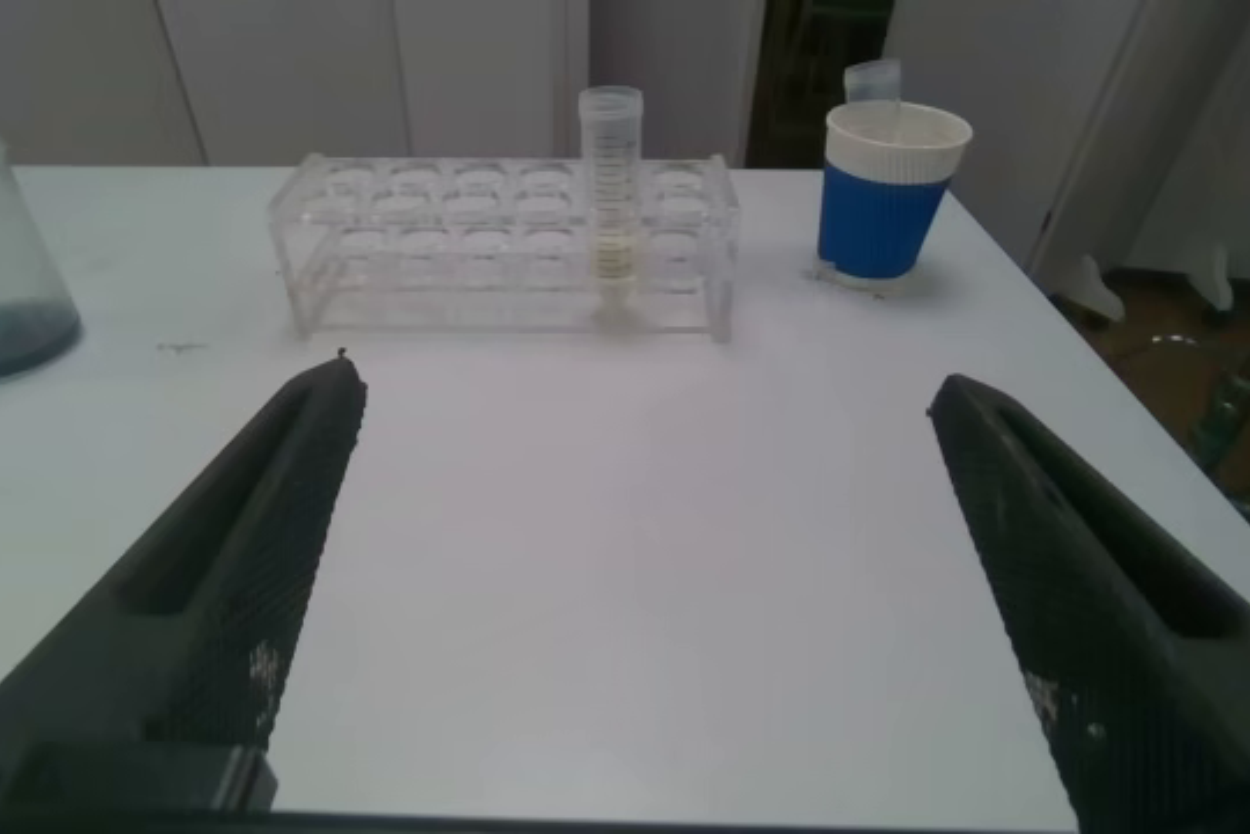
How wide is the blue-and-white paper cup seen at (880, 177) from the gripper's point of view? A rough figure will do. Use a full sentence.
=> From the image, the width of the blue-and-white paper cup seen at (880, 177) is estimated at 6 cm.
